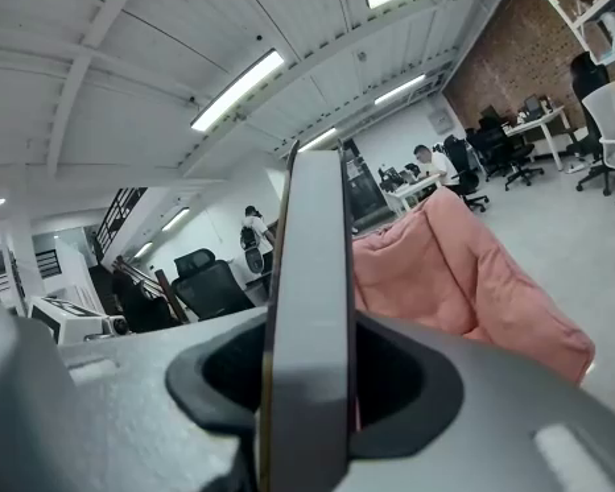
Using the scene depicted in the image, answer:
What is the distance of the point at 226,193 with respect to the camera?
4252 millimetres

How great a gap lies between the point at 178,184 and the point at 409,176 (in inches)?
154.55

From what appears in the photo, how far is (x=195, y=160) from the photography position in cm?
288.0

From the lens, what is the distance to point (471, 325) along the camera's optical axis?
1.745 ft

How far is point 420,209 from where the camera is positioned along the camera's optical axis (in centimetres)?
74.2

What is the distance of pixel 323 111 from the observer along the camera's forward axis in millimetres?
3583

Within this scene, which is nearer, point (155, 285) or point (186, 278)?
point (186, 278)

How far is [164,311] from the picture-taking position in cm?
110.2

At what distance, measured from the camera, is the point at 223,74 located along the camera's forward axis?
1674mm

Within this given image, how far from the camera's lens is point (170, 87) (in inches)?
58.77

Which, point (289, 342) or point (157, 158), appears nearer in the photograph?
point (289, 342)

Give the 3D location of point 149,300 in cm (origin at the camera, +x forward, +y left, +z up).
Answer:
(106.2, 96.9, -36.3)

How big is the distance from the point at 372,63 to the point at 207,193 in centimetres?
445.3

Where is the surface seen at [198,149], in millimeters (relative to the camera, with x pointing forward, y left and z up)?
(2806, 1818, 1527)

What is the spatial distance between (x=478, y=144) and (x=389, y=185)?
2005mm

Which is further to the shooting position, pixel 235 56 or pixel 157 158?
pixel 157 158

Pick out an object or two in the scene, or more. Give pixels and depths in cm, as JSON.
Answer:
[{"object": "book", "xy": [309, 325], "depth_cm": 8.4}, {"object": "seat", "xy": [474, 272], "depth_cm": 53.1}]

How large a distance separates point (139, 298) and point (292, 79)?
2.843 m
